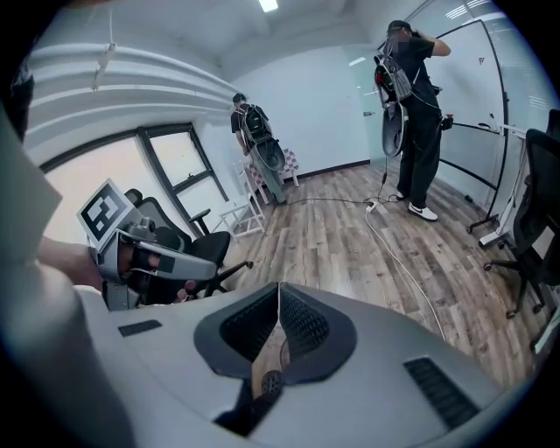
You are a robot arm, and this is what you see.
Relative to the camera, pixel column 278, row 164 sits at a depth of 1701 millimeters.
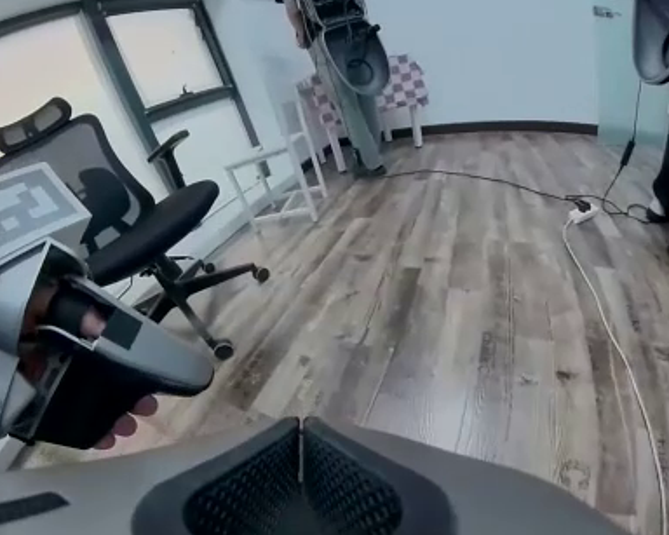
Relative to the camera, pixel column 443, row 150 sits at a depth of 1944 millimeters.
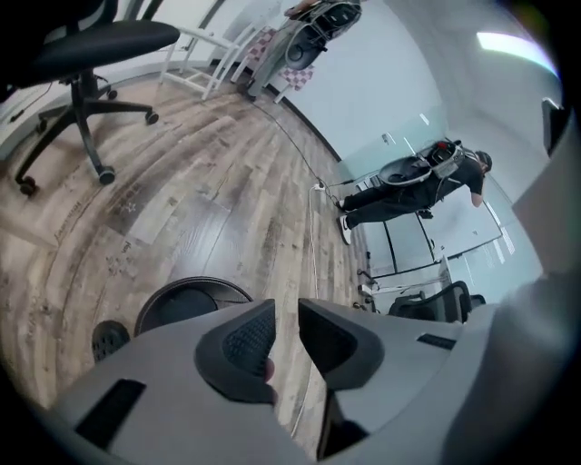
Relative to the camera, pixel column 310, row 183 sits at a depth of 1271 millimeters.
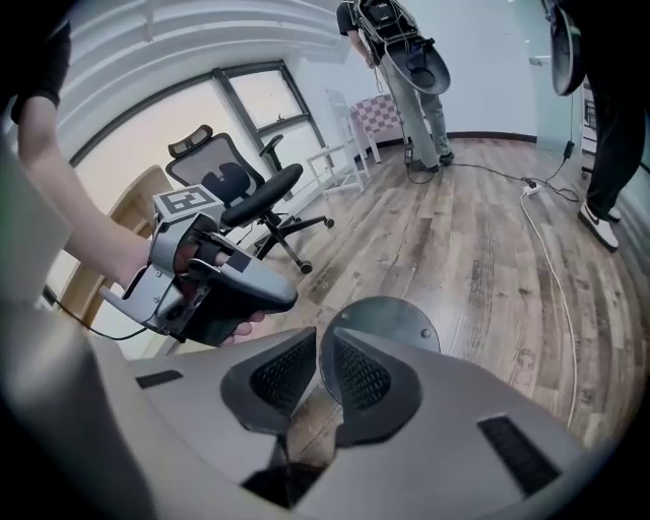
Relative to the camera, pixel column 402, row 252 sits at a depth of 639 millimeters.
